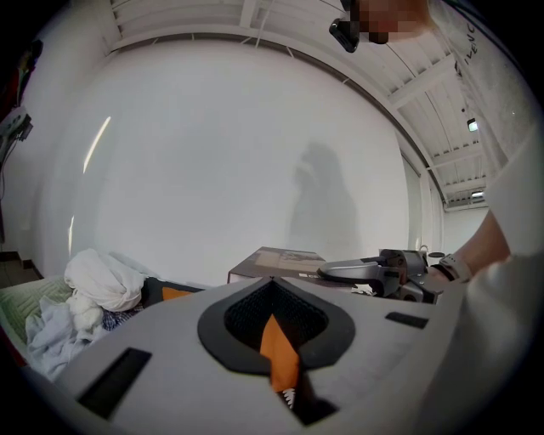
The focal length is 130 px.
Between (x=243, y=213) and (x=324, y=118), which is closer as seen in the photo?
(x=243, y=213)

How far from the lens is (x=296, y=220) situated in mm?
590

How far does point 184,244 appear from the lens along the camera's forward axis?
45.3cm

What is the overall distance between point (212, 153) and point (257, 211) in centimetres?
33.8

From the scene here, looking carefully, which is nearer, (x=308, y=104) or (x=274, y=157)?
(x=274, y=157)

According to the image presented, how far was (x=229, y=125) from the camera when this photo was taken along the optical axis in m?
0.55

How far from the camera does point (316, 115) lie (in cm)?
71.7

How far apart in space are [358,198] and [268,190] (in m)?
0.59

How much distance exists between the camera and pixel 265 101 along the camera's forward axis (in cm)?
62.6

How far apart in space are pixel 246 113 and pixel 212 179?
425mm

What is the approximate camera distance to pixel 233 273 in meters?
0.15

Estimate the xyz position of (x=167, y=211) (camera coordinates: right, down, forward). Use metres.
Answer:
(-0.430, -0.015, 0.444)

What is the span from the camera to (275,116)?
0.63 m

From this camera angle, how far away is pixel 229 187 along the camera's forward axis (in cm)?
52.3

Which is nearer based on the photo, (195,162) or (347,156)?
(195,162)

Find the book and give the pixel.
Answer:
[276,257]

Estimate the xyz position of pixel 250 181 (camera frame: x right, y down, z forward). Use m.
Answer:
(-0.093, -0.151, 0.551)

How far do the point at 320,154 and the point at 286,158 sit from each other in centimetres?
22.9
